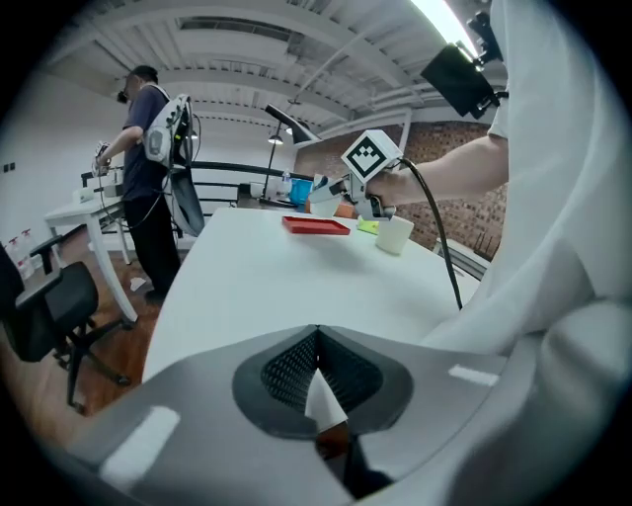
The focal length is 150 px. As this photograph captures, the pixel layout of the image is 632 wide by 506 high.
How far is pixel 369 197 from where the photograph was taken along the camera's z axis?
0.271 metres

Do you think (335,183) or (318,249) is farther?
(318,249)

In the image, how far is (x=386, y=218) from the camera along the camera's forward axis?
28.0 centimetres

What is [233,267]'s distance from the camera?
0.201 meters

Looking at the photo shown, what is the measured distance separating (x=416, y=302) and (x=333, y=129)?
15.750ft

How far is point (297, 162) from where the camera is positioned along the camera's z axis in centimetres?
574.2

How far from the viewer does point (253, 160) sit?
467.9 cm

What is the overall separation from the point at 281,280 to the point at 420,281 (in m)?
0.286

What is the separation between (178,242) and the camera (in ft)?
4.654

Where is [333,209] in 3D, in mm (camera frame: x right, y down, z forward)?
(39, -101, 336)

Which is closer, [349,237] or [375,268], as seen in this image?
[375,268]

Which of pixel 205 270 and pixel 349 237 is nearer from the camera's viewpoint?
pixel 205 270

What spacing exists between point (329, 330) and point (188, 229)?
3.419ft

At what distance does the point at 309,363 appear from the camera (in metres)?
0.087

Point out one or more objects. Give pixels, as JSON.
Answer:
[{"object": "mat", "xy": [316, 226]}, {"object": "person", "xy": [146, 183]}]

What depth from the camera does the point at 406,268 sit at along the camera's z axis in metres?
0.331

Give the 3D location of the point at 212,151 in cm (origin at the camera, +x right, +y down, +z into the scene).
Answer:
(-352.1, -343.6, 388.9)

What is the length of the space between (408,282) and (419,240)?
84.83 inches
